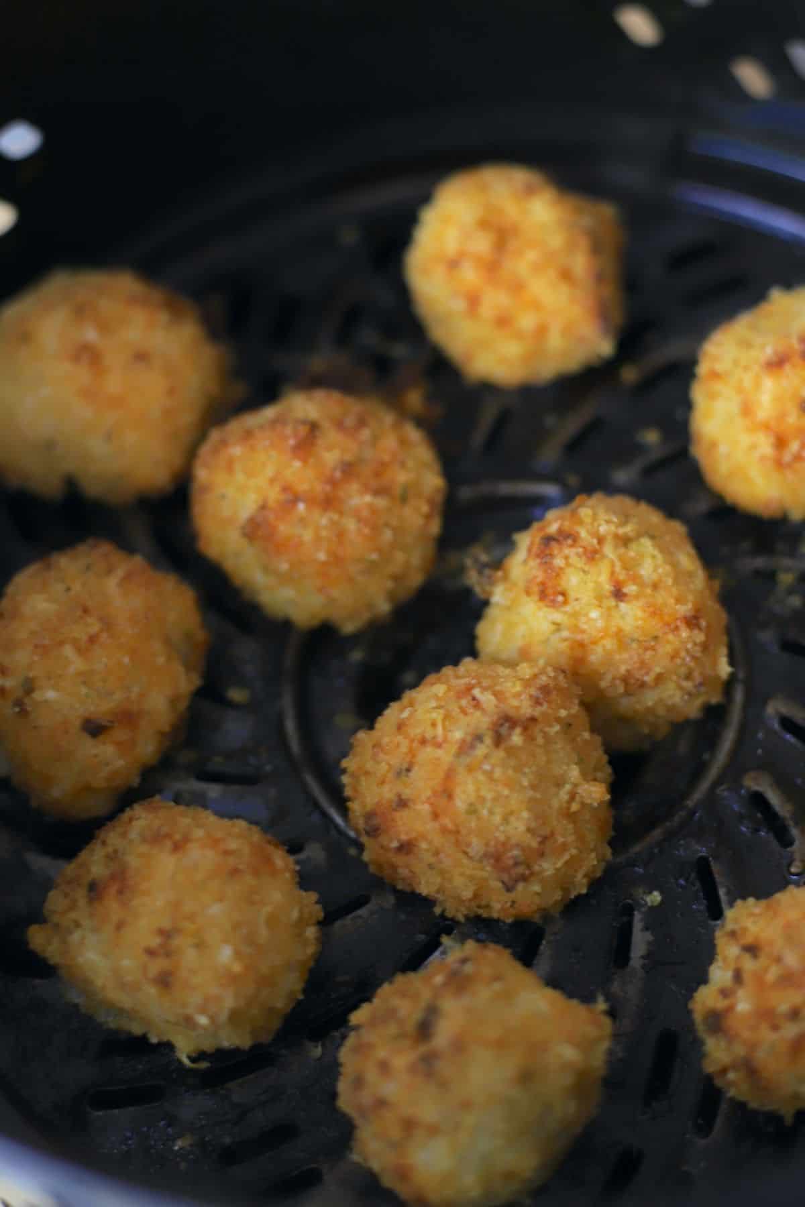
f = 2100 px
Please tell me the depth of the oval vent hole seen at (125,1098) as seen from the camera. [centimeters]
That's 29.3 centimetres.
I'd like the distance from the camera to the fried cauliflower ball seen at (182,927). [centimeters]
Roughly 28.5 centimetres.
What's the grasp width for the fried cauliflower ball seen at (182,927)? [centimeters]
Close to 3.7 centimetres.
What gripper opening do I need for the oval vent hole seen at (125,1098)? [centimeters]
Roughly 0.3 centimetres.
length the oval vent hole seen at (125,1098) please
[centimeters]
Roughly 1.1 centimetres.
